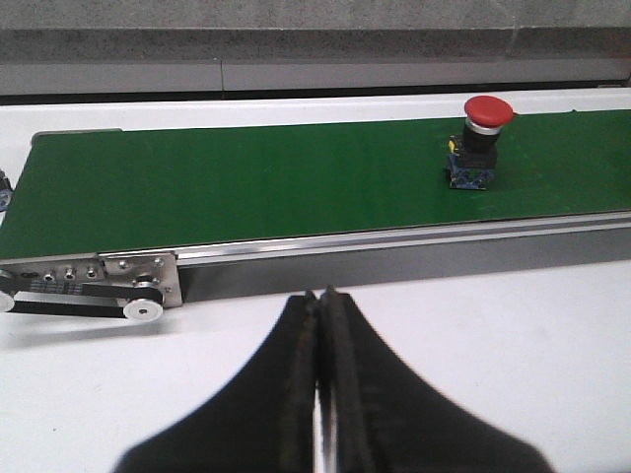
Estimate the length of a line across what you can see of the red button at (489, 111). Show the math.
True span ≈ 3.8 cm
Endpoints: (465, 111), (513, 111)
Span in the image = 513 − 465 = 48 px
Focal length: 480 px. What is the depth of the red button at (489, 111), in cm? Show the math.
Depth = focal length × true span ÷ span in the image = 480 × 3.8 ÷ 48 = 38.0 cm
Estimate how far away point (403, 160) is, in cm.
45.0
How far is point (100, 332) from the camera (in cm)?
38.4
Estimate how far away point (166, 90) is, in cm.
61.9
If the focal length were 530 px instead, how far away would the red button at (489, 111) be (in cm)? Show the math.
Depth = focal length × true span ÷ span in the image = 530 × 3.8 ÷ 48 = 42.0 cm
